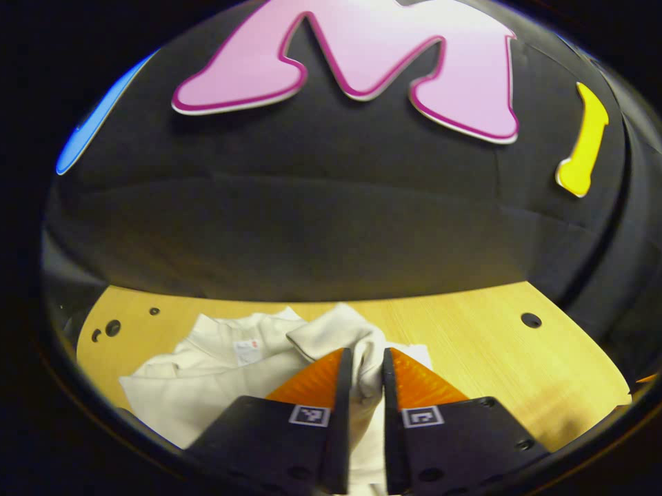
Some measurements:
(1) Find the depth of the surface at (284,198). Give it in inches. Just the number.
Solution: 8.1
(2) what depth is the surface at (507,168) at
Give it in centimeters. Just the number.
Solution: 19.1
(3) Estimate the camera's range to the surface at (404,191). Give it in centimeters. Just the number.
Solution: 20.9
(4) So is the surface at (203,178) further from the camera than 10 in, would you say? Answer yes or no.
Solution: no
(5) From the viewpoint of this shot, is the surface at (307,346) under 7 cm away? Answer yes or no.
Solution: no
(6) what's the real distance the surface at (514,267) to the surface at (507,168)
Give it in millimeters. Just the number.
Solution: 260
